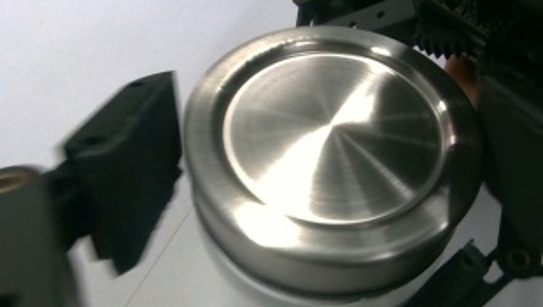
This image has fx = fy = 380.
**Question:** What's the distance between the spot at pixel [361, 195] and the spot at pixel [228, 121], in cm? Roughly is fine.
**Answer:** ~3 cm.

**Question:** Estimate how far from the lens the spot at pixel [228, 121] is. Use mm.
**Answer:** ~89 mm.

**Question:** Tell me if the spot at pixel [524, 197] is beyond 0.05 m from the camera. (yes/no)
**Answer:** Yes.

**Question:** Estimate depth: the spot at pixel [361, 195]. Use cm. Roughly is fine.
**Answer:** ~8 cm.

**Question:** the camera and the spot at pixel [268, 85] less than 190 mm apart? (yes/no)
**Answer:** Yes.

